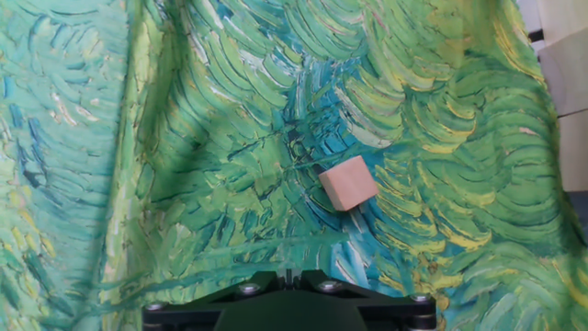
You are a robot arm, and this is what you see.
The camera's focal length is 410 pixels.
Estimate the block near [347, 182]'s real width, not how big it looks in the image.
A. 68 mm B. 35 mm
B
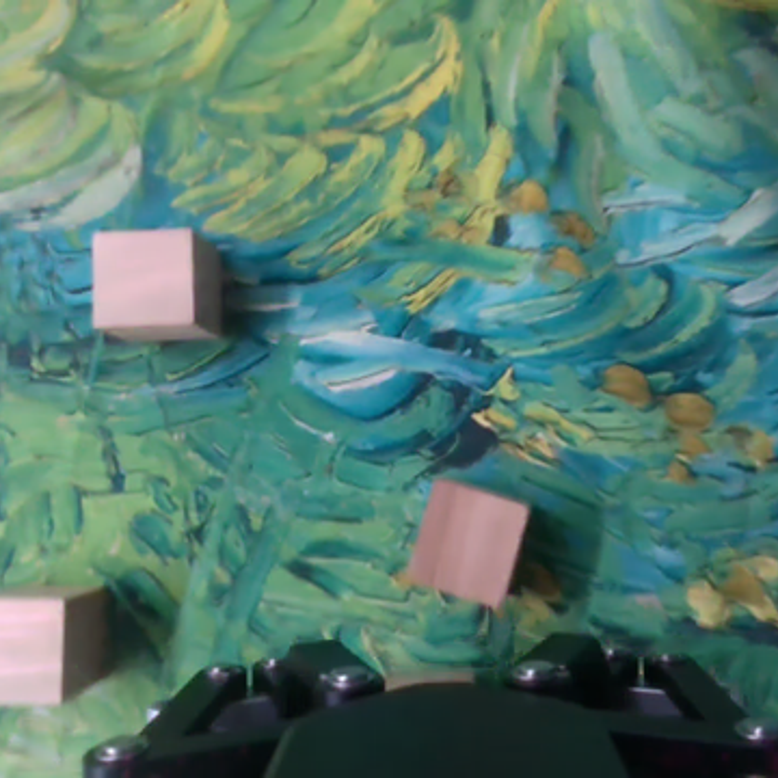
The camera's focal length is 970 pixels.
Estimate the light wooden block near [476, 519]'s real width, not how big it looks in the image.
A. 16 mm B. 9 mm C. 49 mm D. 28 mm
D
